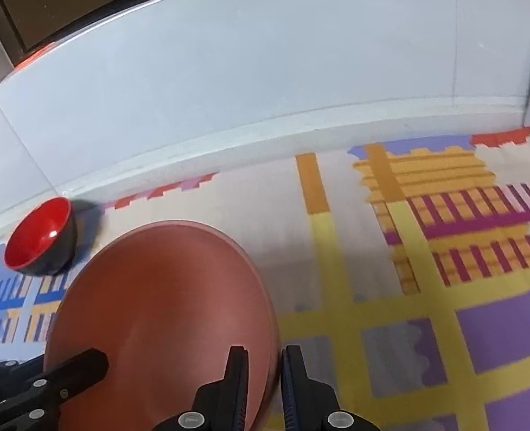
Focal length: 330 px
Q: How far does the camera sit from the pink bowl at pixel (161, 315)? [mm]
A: Estimated at 160 mm.
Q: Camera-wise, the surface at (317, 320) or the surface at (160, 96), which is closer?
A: That's the surface at (317, 320).
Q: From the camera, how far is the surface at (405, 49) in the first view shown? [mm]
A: Approximately 336 mm.
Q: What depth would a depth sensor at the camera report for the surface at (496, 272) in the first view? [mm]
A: It's about 255 mm away.
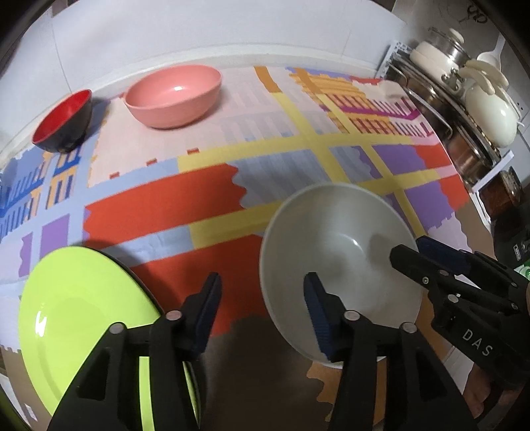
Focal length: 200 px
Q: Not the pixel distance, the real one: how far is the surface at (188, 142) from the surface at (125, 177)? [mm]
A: The distance is about 83 mm.
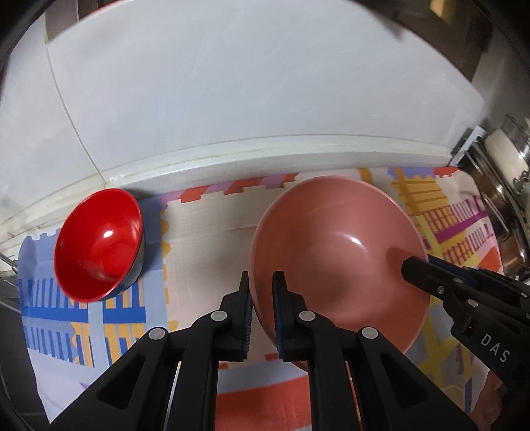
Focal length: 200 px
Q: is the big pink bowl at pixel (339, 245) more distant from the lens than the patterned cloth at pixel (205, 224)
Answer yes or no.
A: No
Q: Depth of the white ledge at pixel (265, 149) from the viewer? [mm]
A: The white ledge at pixel (265, 149) sits about 233 mm away.
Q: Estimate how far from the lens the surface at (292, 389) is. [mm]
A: Estimated at 143 mm.
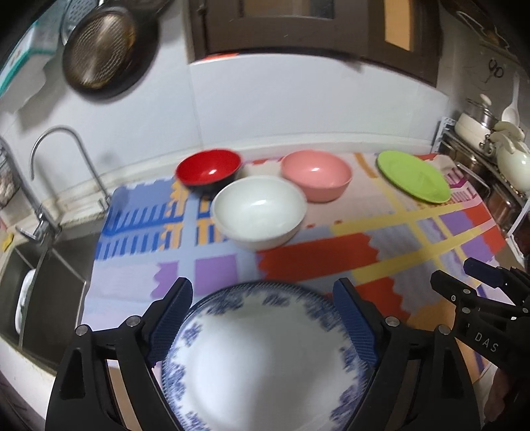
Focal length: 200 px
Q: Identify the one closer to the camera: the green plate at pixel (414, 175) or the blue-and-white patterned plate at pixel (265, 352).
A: Looks like the blue-and-white patterned plate.
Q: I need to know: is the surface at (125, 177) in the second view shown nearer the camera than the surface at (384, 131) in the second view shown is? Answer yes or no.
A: Yes
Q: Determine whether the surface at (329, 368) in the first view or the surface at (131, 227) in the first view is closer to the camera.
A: It looks like the surface at (329, 368) in the first view is nearer.
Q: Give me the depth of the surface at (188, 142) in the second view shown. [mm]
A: It's about 211 mm away.
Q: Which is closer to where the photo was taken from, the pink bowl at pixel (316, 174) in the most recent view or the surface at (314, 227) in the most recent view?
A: Going with the surface at (314, 227) in the most recent view.
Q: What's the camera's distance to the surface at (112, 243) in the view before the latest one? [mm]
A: Its depth is about 184 mm.
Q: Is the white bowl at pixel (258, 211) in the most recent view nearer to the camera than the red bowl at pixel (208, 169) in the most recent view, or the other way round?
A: The white bowl is closest.
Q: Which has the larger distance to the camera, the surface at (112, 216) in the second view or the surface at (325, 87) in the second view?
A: The surface at (325, 87) in the second view, I'd say.
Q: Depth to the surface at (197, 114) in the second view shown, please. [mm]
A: Approximately 204 mm.
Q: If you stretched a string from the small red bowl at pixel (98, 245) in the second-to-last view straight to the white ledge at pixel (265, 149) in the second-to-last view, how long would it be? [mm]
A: About 229 mm, straight-line.
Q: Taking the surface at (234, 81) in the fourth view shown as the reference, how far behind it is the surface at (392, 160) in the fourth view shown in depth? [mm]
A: 120 mm more distance.
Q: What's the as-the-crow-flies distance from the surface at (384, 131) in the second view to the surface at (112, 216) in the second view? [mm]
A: Best guess: 415 mm.
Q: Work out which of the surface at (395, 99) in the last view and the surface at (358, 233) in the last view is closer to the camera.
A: The surface at (358, 233) in the last view is in front.
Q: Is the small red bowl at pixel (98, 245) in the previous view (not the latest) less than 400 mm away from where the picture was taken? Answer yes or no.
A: Yes
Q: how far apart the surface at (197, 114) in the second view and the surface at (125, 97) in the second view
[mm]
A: approx 101 mm
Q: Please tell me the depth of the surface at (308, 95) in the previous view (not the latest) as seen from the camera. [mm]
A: Roughly 184 mm from the viewpoint.
